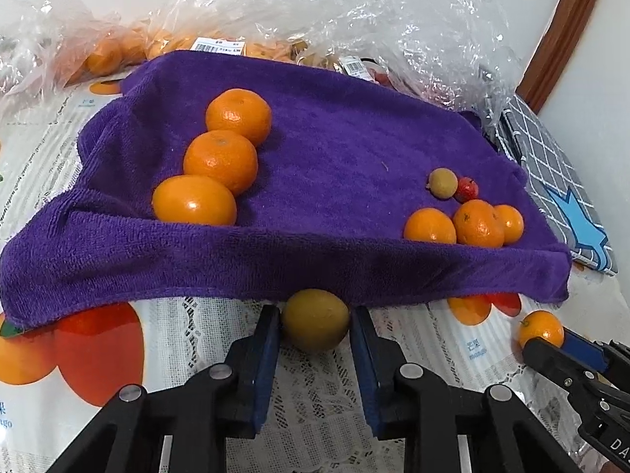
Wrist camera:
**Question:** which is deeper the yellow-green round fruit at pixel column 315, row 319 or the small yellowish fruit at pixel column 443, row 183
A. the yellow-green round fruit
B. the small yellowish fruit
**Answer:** B

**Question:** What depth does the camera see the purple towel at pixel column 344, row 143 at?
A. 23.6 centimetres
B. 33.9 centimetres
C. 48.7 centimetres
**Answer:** A

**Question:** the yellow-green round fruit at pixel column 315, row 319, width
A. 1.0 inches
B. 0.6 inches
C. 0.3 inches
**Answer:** A

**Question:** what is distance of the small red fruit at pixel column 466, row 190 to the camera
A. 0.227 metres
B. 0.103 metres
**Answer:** A

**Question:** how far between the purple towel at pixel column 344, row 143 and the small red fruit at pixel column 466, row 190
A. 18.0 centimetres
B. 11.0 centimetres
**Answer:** B

